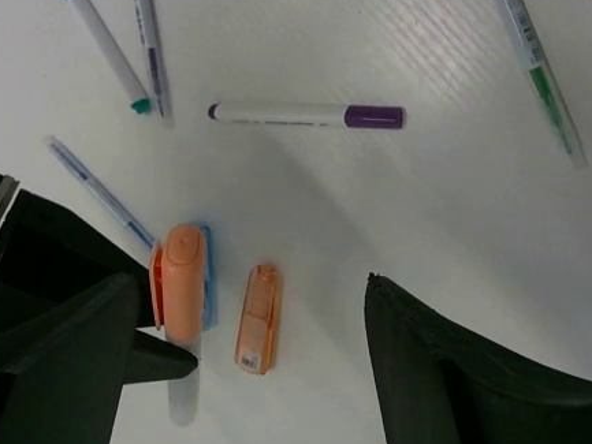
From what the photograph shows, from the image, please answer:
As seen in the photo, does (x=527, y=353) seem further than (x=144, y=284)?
Yes

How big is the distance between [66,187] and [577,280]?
1.208 feet

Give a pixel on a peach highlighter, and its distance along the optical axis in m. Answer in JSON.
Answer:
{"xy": [182, 283], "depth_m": 0.181}

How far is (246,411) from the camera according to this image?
0.415m

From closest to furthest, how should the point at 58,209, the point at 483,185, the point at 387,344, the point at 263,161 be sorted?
the point at 387,344 < the point at 58,209 < the point at 483,185 < the point at 263,161

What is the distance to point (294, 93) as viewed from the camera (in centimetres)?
32.1

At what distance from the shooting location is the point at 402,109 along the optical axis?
0.975 ft

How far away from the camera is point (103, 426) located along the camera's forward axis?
0.121m

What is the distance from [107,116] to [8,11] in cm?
11.8

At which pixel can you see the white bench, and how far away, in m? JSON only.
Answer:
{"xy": [306, 4], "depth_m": 0.302}

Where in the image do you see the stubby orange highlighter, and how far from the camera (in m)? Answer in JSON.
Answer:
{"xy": [257, 320], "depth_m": 0.370}

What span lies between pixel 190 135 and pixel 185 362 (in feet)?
0.637

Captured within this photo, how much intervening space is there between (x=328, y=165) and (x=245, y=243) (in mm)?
85

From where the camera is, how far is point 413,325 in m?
0.104

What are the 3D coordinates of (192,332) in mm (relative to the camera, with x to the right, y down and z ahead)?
(-39, 42, 200)

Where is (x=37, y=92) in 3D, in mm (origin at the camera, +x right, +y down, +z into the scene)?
(-203, -102, 410)

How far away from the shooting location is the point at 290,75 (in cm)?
31.9

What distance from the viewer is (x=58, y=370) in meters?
0.096

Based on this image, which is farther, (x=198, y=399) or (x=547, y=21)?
(x=198, y=399)

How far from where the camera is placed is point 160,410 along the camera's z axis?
459 millimetres
